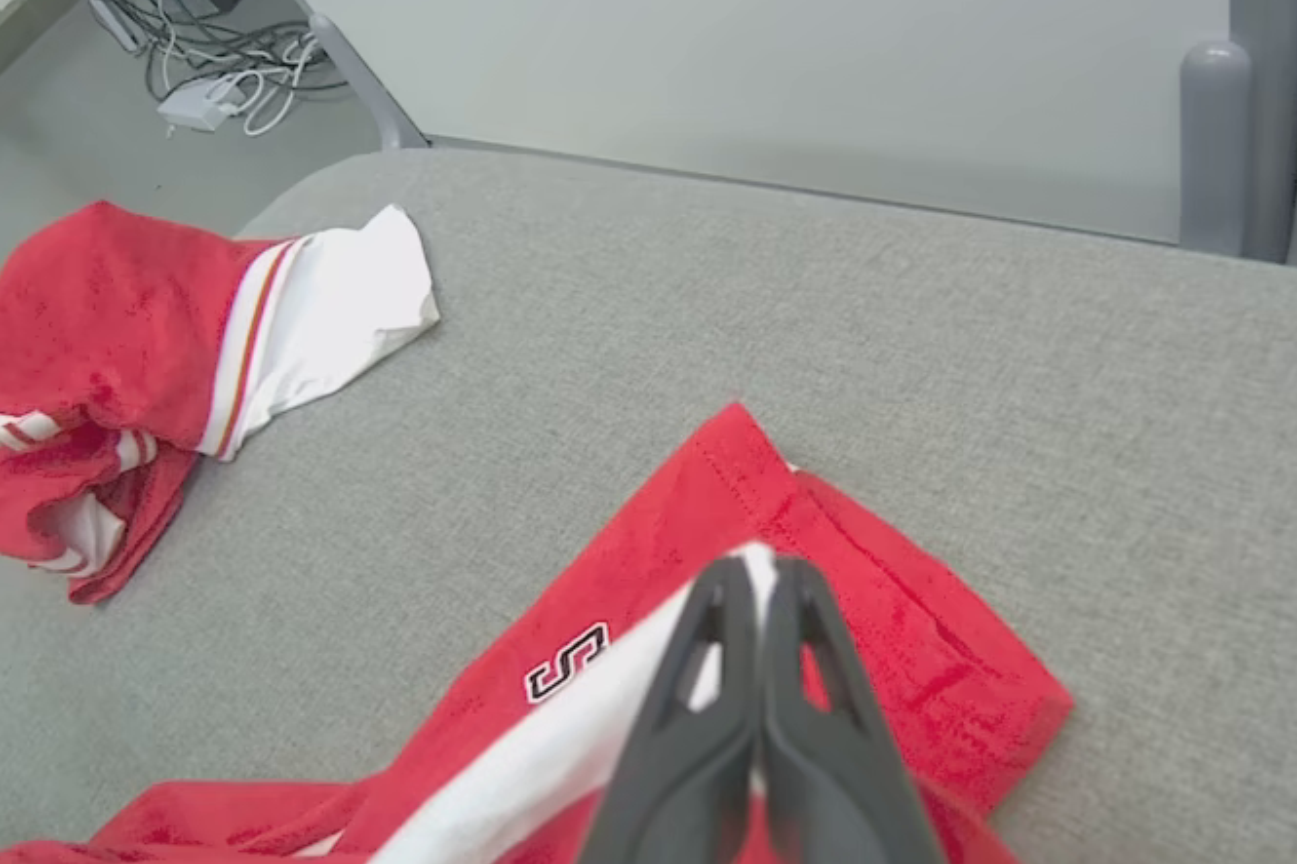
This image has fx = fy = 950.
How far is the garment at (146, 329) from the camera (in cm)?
43.1
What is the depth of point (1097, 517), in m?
0.257
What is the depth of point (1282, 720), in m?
0.212
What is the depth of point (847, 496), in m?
0.287
